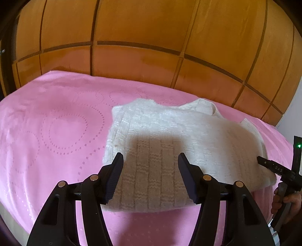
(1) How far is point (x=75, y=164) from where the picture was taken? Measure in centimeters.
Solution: about 15.3 cm
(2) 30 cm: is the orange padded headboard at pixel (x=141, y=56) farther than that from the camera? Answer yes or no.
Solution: yes
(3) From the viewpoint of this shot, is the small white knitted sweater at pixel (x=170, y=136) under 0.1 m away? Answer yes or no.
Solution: no
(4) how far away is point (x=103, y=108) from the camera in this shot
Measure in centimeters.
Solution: about 27.2 cm
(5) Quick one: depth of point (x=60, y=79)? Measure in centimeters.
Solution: about 36.4 cm
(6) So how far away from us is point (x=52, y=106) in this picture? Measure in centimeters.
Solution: about 23.6 cm
